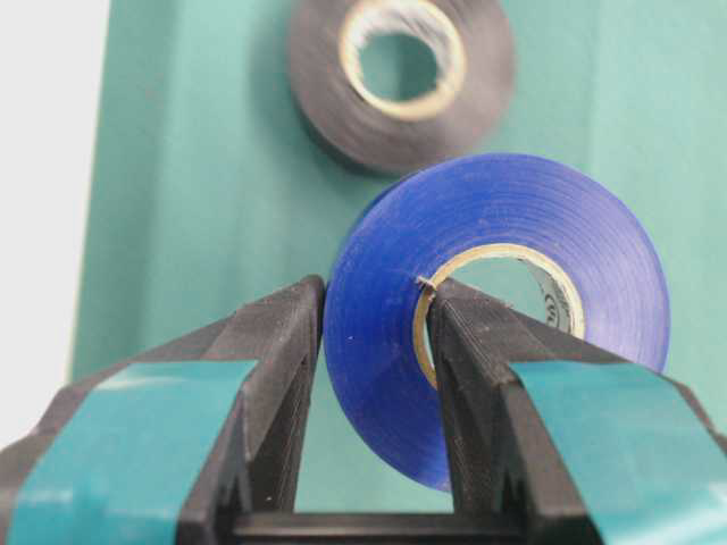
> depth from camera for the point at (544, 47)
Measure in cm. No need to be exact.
24
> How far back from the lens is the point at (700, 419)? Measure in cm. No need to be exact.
8
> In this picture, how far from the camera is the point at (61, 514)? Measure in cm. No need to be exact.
7
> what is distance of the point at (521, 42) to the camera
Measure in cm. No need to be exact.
24
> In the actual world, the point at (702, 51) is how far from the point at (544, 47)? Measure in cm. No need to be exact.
6
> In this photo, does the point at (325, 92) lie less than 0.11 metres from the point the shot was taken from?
no
